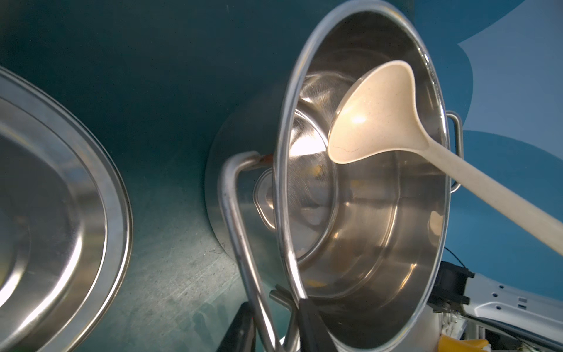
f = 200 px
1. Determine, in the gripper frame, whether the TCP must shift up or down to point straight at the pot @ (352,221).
down
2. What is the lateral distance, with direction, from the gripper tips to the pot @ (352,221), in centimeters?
11.2 right
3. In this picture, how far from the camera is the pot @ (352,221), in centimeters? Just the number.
29.7
